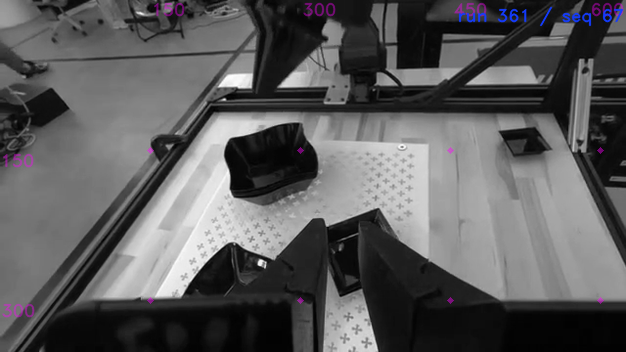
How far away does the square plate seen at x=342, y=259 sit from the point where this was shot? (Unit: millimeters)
262 mm
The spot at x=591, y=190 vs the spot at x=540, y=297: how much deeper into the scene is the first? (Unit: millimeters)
89 mm
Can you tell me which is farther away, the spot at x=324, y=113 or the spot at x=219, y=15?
The spot at x=219, y=15
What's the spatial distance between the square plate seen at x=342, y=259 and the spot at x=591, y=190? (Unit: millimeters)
436 mm
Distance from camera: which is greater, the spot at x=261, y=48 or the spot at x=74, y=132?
The spot at x=74, y=132
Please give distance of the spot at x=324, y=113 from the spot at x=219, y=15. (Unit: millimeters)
4020 mm
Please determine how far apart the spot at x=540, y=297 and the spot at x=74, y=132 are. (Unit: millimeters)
3131 mm
